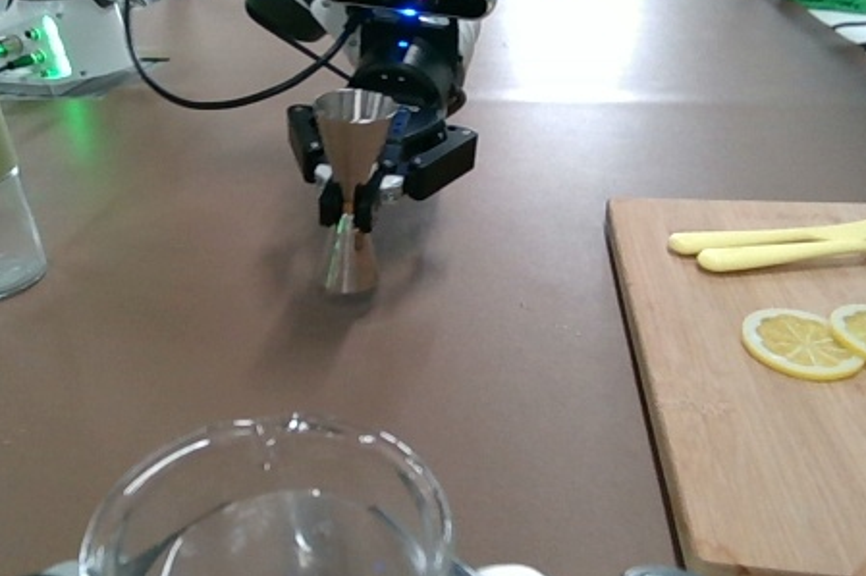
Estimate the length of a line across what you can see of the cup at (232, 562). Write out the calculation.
Real span ≈ 5.9 cm
Edge pixels: (80, 562), (450, 562)
Span in pixels = 450 - 80 = 370 px
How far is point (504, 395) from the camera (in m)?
0.399
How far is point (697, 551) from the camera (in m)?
0.284
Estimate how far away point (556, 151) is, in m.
0.699
